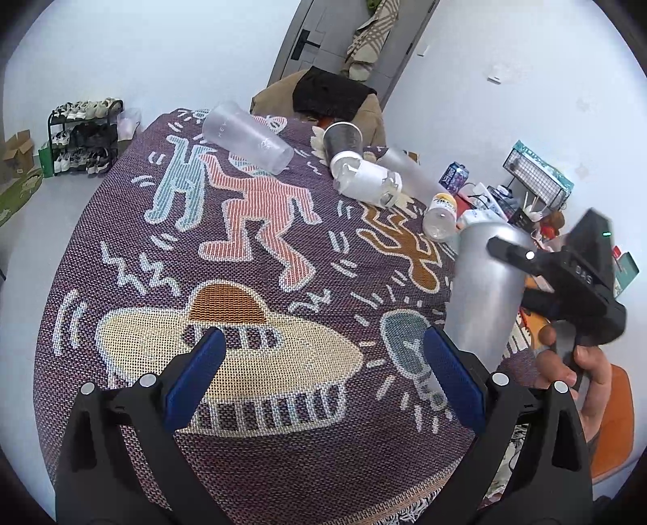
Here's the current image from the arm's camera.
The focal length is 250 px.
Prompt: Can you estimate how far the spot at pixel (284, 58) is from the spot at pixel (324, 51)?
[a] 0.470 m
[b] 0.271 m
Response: [b] 0.271 m

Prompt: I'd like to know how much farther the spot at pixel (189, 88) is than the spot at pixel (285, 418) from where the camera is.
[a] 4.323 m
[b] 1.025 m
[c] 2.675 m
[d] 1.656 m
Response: [b] 1.025 m

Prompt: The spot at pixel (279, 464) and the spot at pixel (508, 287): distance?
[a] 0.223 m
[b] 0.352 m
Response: [a] 0.223 m

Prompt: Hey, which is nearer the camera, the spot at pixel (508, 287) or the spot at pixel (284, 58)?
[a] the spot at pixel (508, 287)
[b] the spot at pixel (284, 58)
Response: [a] the spot at pixel (508, 287)

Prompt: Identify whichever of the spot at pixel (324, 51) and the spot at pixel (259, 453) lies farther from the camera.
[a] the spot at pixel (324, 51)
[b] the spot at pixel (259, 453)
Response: [a] the spot at pixel (324, 51)

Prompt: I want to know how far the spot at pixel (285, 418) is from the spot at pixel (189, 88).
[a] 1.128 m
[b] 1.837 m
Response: [b] 1.837 m

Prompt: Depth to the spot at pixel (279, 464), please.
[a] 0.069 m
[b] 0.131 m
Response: [b] 0.131 m

